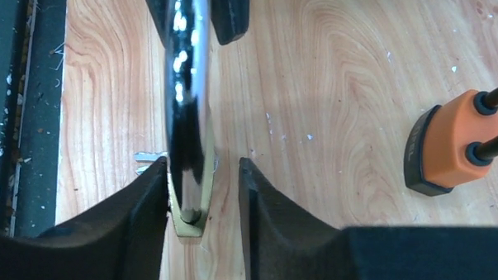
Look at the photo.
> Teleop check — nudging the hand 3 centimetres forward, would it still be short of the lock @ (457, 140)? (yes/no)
no
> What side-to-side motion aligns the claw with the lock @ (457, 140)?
right: 112 millimetres
